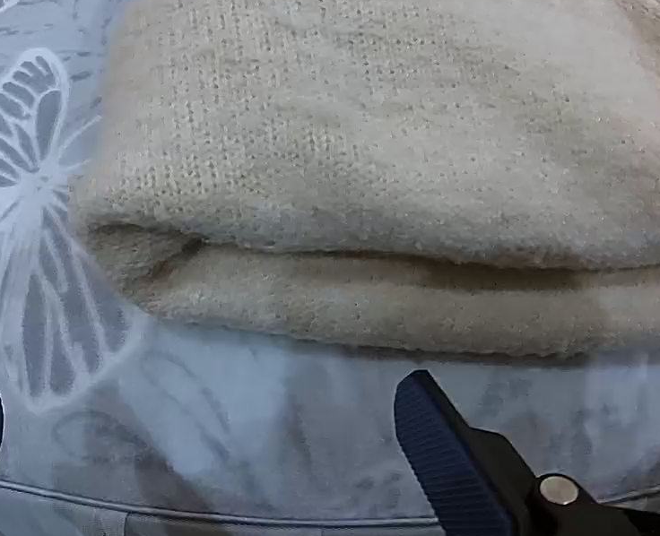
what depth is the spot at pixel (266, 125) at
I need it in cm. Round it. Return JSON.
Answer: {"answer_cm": 12}
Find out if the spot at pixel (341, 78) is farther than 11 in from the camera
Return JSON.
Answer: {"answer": false}
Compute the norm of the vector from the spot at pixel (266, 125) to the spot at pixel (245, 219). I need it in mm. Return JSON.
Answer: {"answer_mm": 21}
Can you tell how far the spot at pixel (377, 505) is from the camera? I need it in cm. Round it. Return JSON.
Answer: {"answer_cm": 15}
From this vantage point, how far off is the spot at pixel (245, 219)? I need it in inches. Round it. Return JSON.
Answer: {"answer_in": 5}
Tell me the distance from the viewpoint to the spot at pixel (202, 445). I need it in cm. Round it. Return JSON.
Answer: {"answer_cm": 15}
